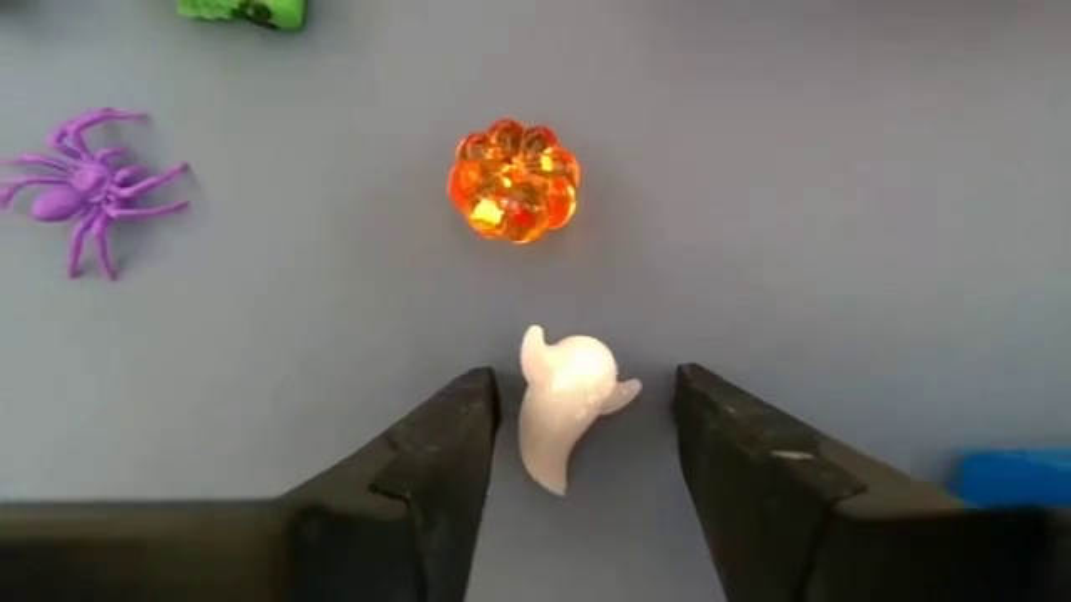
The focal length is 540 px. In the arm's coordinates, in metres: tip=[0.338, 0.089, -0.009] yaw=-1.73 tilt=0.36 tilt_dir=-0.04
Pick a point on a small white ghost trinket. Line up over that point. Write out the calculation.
Small white ghost trinket: pixel (563, 410)
Going straight down, the gripper lands at: (585, 390)
Gap right in the picture ≈ -0.005 m
Gap up in the picture ≈ -0.001 m
Picture right, in the arm's axes = (cos(yaw), sin(yaw)) = (cos(-1.73), sin(-1.73)) = (-0.159, -0.987)
Picture up, in the arm's axes = (-sin(yaw), cos(yaw)) = (0.987, -0.159)
Move = gap right · picture right + gap up · picture up = -0.005 · (-0.159, -0.987) + (-0.001) · (0.987, -0.159) = (0.000, 0.005) m
Goal = tip + move = (0.338, 0.089) + (0.000, 0.005) = (0.338, 0.094) m
Distance to move = √(0.000² + 0.005²) = 0.005 m
Lined up already (within 0.02 m)? 0.005 < 0.02, so yes
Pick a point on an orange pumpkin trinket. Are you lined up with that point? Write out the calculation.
Orange pumpkin trinket: pixel (514, 178)
Going straight down, the gripper lands at: (585, 390)
Gap right in the picture ≈ -0.012 m
Gap up in the picture ≈ 0.040 m
Picture right, in the arm's axes = (cos(yaw), sin(yaw)) = (cos(-1.73), sin(-1.73)) = (-0.159, -0.987)
Picture up, in the arm's axes = (-sin(yaw), cos(yaw)) = (0.987, -0.159)
Move = gap right · picture right + gap up · picture up = -0.012 · (-0.159, -0.987) + 0.040 · (0.987, -0.159) = (0.041, 0.005) m
Goal = tip + move = (0.338, 0.089) + (0.041, 0.005) = (0.379, 0.094) m
Distance to move = √(0.041² + 0.005²) = 0.041 m
Lined up (within 0.02 m)? 0.041 ≥ 0.02, so no
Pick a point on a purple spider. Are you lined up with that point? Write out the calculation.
Purple spider: pixel (84, 181)
Going straight down, the gripper lands at: (585, 390)
Gap right in the picture ≈ -0.094 m
Gap up in the picture ≈ 0.041 m
Picture right, in the arm's axes = (cos(yaw), sin(yaw)) = (cos(-1.73), sin(-1.73)) = (-0.159, -0.987)
Picture up, in the arm's axes = (-sin(yaw), cos(yaw)) = (0.987, -0.159)
Move = gap right · picture right + gap up · picture up = -0.094 · (-0.159, -0.987) + 0.041 · (0.987, -0.159) = (0.055, 0.086) m
Goal = tip + move = (0.338, 0.089) + (0.055, 0.086) = (0.393, 0.175) m
Distance to move = √(0.055² + 0.086²) = 0.102 m
Lined up (within 0.02 m)? 0.102 ≥ 0.02, so no
